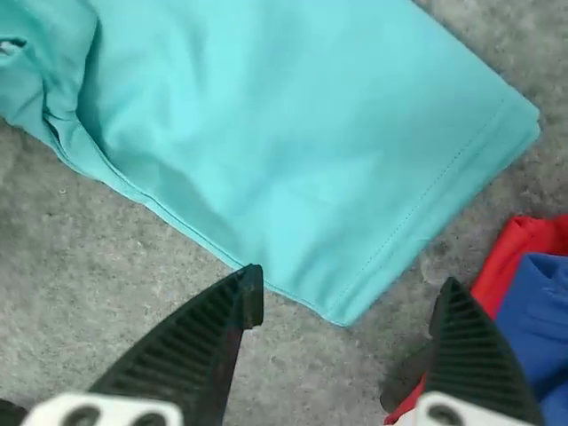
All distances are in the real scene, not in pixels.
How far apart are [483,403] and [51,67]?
19.2 cm

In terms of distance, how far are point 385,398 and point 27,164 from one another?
9.85 inches

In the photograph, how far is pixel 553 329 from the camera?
0.150 metres

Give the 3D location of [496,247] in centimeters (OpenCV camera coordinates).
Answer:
(10.8, 1.8, 21.3)

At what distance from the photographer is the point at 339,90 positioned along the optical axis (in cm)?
18.1

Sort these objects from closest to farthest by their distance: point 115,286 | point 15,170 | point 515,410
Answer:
point 515,410 → point 15,170 → point 115,286

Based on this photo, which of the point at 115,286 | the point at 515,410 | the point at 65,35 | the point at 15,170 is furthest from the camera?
the point at 115,286

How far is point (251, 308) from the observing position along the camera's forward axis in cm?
12.1

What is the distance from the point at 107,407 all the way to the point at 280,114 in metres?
0.142

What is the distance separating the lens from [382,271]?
0.214 m

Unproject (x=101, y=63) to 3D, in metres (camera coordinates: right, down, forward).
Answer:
(-0.083, -0.066, 0.176)

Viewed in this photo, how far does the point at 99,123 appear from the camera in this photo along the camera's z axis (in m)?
0.185

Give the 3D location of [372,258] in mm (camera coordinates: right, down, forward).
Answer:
(42, 24, 211)

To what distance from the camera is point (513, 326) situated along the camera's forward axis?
0.523 ft

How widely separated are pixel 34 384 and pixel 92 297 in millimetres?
86

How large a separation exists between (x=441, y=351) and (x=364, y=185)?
11.5cm

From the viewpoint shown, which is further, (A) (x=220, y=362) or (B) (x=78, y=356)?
(B) (x=78, y=356)

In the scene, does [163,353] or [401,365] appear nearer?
[163,353]

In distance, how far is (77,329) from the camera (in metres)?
0.242

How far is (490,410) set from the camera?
0.077m

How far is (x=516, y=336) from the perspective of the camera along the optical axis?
0.156 meters

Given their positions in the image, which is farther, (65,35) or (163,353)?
(65,35)

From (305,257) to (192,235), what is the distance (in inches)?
2.31
